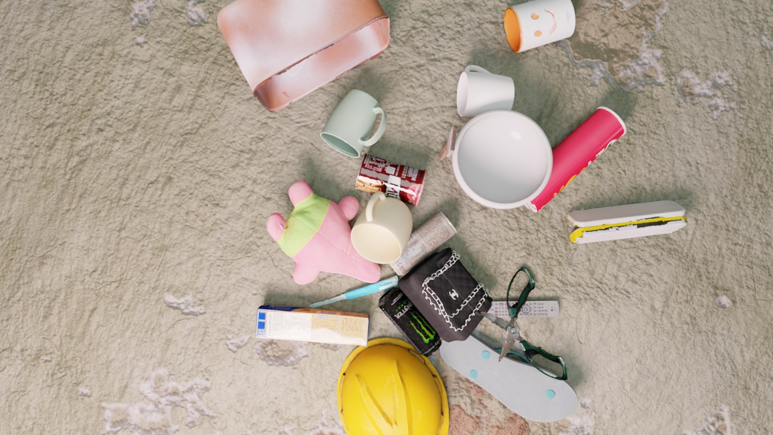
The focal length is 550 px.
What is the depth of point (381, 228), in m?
0.940
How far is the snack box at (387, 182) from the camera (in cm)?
102.3
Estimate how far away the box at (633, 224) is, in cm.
103.4
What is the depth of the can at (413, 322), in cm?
103.3
